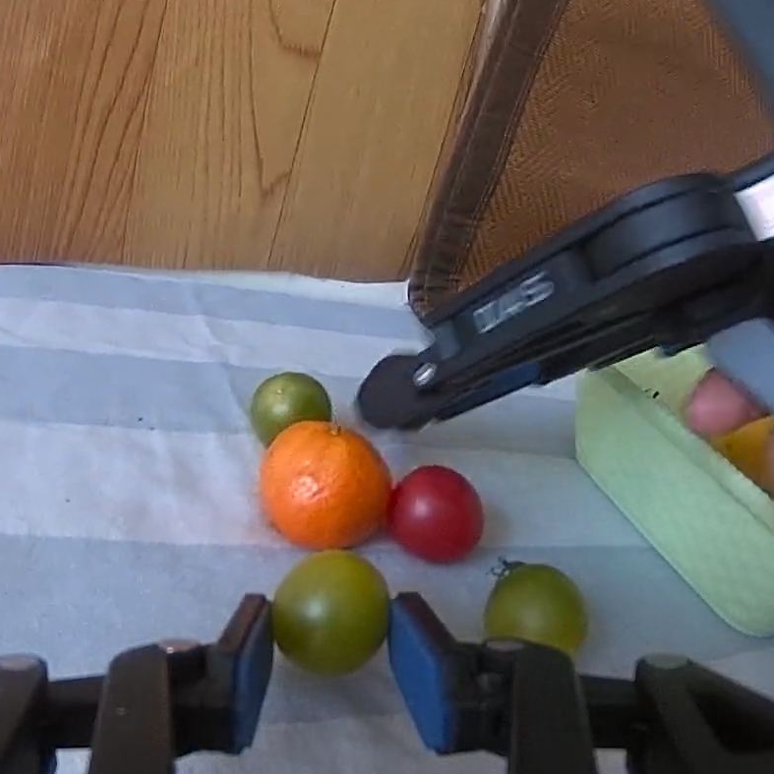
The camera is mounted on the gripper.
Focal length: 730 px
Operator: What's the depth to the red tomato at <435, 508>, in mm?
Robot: 211 mm
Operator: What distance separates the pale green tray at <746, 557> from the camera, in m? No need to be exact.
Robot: 0.21 m
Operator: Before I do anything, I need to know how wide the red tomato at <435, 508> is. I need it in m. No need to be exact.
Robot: 0.03 m
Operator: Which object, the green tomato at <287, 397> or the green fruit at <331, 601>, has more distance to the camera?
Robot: the green tomato
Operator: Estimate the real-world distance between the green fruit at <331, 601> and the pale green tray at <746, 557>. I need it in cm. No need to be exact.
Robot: 15 cm
